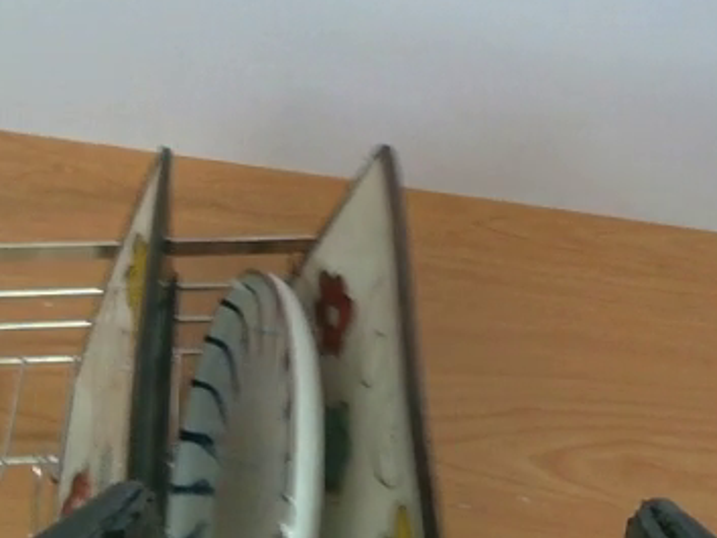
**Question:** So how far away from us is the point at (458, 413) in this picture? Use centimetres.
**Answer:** approximately 48.7 centimetres

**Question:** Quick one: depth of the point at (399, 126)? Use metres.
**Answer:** approximately 0.531 metres

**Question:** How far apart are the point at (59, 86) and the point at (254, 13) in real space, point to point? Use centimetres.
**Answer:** approximately 16.6 centimetres

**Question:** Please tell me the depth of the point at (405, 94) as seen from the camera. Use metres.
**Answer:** approximately 0.504 metres

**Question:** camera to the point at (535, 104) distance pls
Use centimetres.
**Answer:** approximately 49.3 centimetres

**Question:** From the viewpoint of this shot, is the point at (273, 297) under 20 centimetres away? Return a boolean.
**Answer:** false

